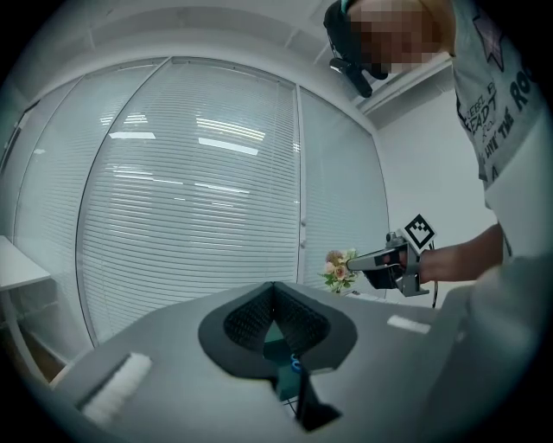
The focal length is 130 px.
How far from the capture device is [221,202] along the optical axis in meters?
0.529

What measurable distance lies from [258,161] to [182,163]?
1.168ft

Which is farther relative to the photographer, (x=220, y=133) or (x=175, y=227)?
(x=220, y=133)

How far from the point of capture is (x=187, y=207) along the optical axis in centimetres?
46.8

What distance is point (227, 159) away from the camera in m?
0.556

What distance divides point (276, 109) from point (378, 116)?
1.997 m

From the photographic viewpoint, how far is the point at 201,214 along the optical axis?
1.606 feet

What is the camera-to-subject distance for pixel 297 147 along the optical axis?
73.0 centimetres

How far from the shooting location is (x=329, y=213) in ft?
2.490

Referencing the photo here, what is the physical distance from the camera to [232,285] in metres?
0.503

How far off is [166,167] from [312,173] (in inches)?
29.79

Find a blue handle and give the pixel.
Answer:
(295, 364)

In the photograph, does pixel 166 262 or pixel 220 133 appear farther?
pixel 220 133

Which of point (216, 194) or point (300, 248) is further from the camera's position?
point (300, 248)

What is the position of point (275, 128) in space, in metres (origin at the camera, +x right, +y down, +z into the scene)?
(-0.004, -0.553, 0.688)

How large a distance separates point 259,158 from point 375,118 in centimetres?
227.2

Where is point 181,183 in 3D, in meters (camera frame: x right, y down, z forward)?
(-0.396, -0.153, 0.464)

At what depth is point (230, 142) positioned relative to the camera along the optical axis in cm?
56.9
